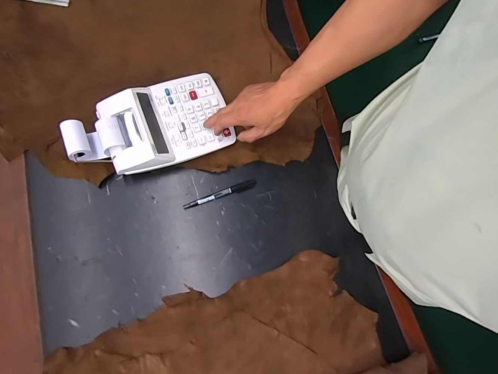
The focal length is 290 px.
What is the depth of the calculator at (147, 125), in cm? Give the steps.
Opposite edges: (64, 145), (226, 104)
Physical span across the line of sight ≈ 30.5 cm
Span in the image = sqrt((226 - 64)^2 + (145 - 104)^2) = 167 px
Depth = focal length * physical span / span in the image = 290 * 30.5 / 167 = 53.0 cm
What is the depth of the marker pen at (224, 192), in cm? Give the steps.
Opposite edges: (183, 207), (256, 181)
Physical span across the line of sight ≈ 14.2 cm
Span in the image = sqrt((256 - 183)^2 + (207 - 181)^2) = 77 px
Depth = focal length * physical span / span in the image = 290 * 14.2 / 77 = 53.5 cm
